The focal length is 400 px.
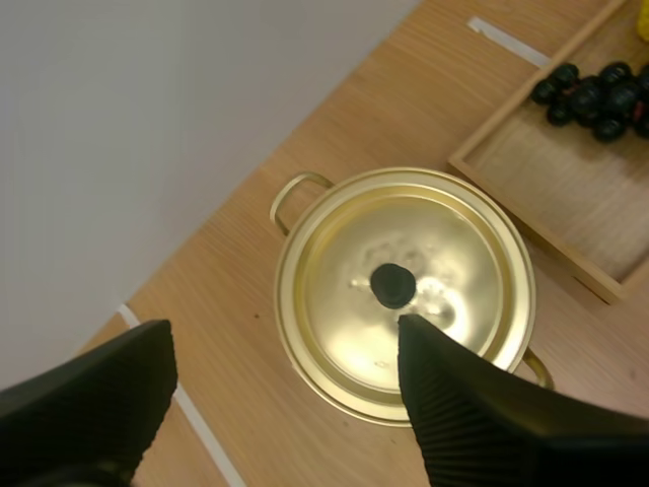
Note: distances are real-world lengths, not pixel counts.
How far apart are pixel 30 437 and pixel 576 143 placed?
36.5 centimetres

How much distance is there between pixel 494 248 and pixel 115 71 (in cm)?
26.5

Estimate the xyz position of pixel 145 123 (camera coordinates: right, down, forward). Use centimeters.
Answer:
(-13.5, -8.7, 28.5)

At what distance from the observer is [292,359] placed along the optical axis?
26.6 centimetres

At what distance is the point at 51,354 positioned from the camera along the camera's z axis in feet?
1.278

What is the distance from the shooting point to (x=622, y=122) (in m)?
0.281

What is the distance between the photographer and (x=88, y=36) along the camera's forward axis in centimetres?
22.2

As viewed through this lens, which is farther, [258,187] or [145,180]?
[258,187]

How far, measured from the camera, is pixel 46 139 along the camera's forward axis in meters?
0.245

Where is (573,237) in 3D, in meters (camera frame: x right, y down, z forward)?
(0.183, -0.003, 0.296)

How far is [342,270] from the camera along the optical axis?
275mm

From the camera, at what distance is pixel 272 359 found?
349mm

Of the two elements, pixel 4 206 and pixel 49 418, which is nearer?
pixel 49 418

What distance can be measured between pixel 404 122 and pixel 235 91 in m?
0.154

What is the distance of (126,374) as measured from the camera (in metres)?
0.092

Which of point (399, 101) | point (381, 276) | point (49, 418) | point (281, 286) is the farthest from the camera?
point (399, 101)

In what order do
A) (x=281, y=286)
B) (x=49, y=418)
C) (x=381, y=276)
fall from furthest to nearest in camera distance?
(x=281, y=286) > (x=381, y=276) > (x=49, y=418)

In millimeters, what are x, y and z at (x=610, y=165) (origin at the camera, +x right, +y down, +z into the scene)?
(215, -59, 300)

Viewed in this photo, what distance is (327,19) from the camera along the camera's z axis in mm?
332

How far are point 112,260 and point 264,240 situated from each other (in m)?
0.139

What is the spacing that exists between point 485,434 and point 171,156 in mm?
318

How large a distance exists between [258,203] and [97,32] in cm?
19.7

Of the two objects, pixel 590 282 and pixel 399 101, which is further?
pixel 399 101
